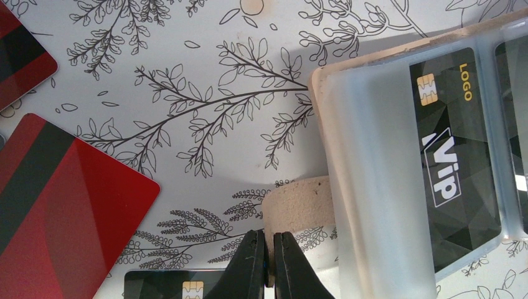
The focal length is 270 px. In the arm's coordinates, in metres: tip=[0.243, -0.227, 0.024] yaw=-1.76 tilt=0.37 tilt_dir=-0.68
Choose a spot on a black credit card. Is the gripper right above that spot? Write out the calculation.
Black credit card: pixel (515, 57)
Going straight down, the gripper lands at: (262, 226)
Offset right in the picture: about 0.100 m
Offset up in the picture: about 0.068 m
Picture right, in the arm's axes = (cos(yaw), sin(yaw)) = (cos(-1.76), sin(-1.76)) = (-0.188, -0.982)
Picture up, in the arm's axes = (-sin(yaw), cos(yaw)) = (0.982, -0.188)
Move = offset right * picture right + offset up * picture up = 0.100 * (-0.188, -0.982) + 0.068 * (0.982, -0.188) = (0.048, -0.111) m
Target = tip + move = (0.243, -0.227) + (0.048, -0.111) = (0.291, -0.338) m
Distance to move = sqrt(0.048^2 + (-0.111)^2) = 0.121 m
Lined up (within 0.02 m)? 0.121 >= 0.02, so no
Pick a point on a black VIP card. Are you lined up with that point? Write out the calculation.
Black VIP card: pixel (461, 195)
Going straight down, the gripper lands at: (262, 226)
Offset right in the picture: about 0.081 m
Offset up in the picture: about 0.011 m
Picture right, in the arm's axes = (cos(yaw), sin(yaw)) = (cos(-1.76), sin(-1.76)) = (-0.188, -0.982)
Picture up, in the arm's axes = (-sin(yaw), cos(yaw)) = (0.982, -0.188)
Move = offset right * picture right + offset up * picture up = 0.081 * (-0.188, -0.982) + 0.011 * (0.982, -0.188) = (-0.004, -0.082) m
Target = tip + move = (0.243, -0.227) + (-0.004, -0.082) = (0.239, -0.309) m
Distance to move = sqrt((-0.004)^2 + (-0.082)^2) = 0.082 m
Lined up (within 0.02 m)? 0.082 >= 0.02, so no
